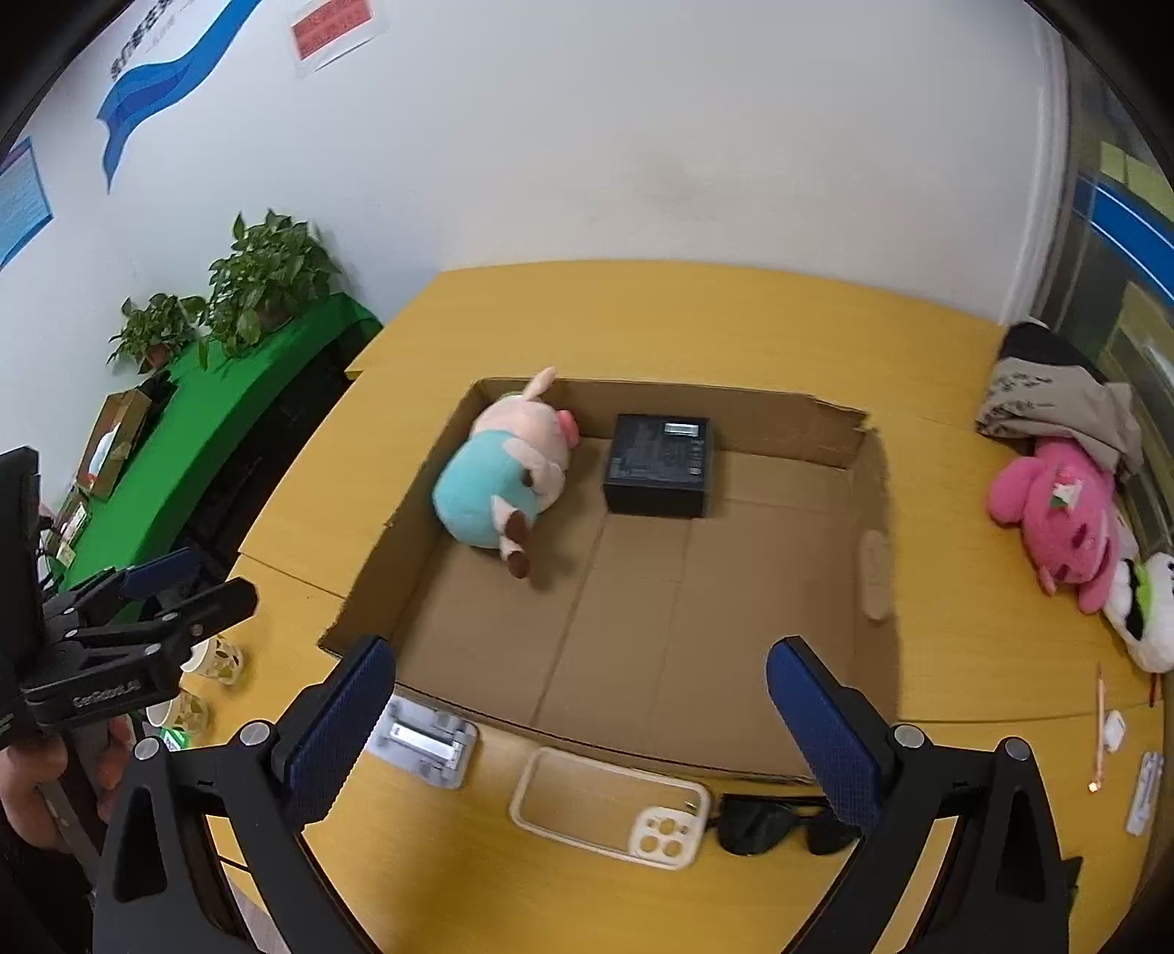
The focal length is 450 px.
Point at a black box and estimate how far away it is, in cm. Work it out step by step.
Pixel: (659, 464)
Edges: (607, 462), (710, 469)
Apparent size = sqrt((710 - 607)^2 + (469 - 462)^2) = 103 px
Real size ≈ 9.6 cm
Distance = focal length * real size / apparent size = 450 * 9.6 / 103 = 41.9 cm
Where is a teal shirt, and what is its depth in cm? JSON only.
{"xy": [507, 470], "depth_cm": 39.7}
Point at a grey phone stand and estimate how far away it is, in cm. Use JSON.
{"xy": [424, 738], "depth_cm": 33.0}
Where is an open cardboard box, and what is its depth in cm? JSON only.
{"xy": [646, 632], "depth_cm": 36.0}
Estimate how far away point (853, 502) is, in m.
0.39
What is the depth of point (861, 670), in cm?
29.5
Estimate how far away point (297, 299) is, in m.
0.86
